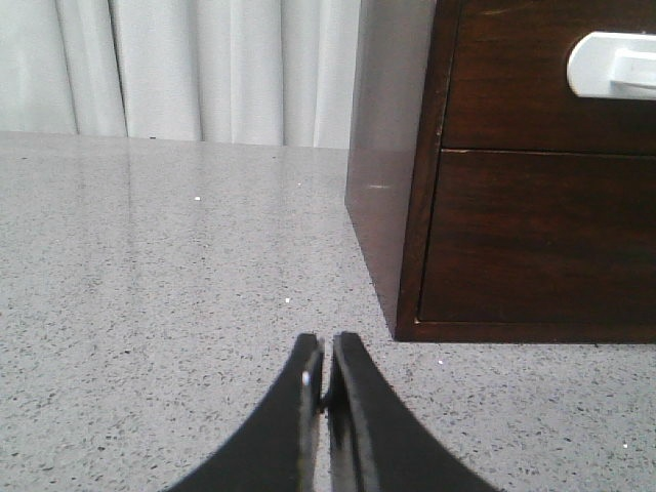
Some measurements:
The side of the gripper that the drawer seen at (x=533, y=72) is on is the right.
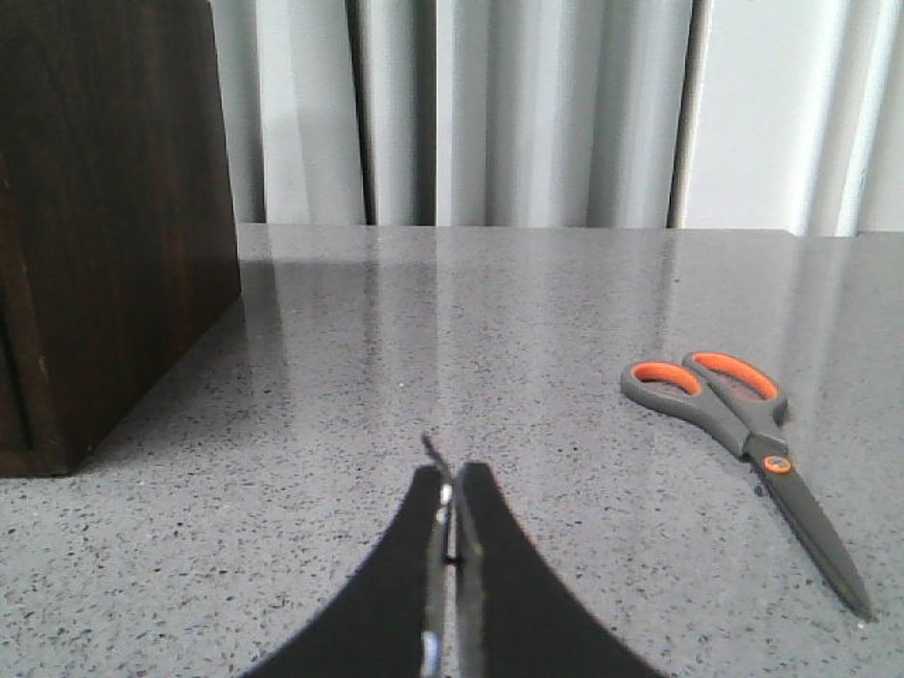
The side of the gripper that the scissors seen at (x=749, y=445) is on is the right.
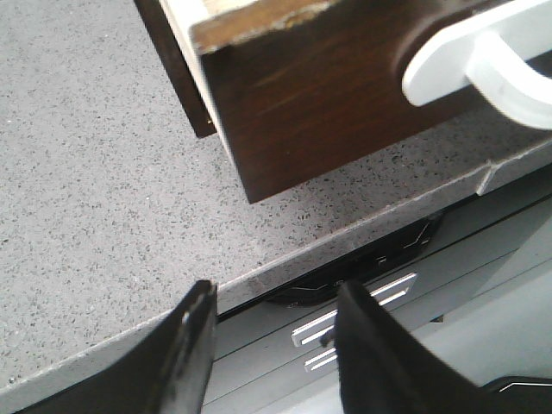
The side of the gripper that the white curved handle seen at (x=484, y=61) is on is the right.
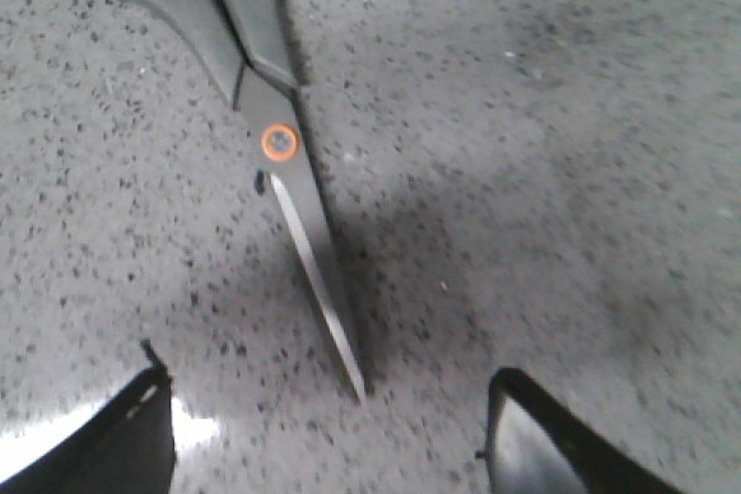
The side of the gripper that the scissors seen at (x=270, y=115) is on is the left.
